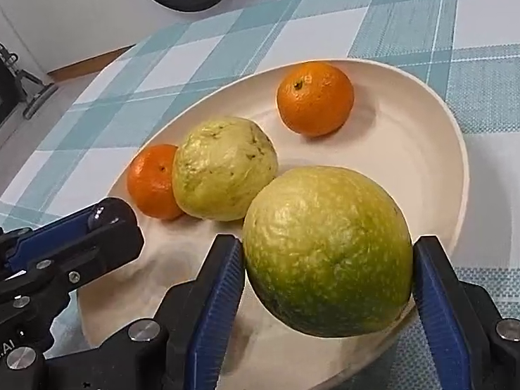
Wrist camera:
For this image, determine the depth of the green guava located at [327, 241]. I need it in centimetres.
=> 10.0 centimetres or so.
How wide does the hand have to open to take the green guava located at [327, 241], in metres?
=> 0.043 metres
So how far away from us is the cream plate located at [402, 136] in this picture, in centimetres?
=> Around 20.3 centimetres.
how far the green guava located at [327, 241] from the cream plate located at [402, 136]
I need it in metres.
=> Roughly 0.112 metres.
